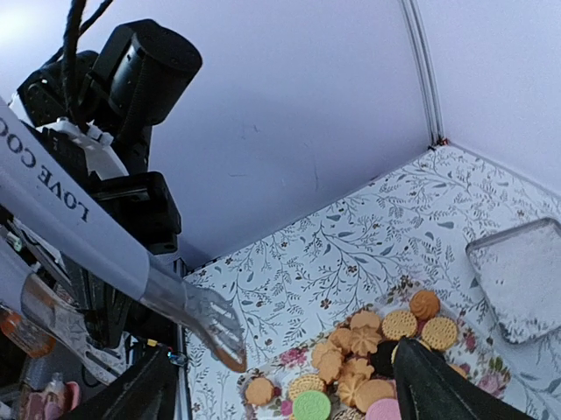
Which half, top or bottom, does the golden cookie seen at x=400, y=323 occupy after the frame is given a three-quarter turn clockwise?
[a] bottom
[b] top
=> b
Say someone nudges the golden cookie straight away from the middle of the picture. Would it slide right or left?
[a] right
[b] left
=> a
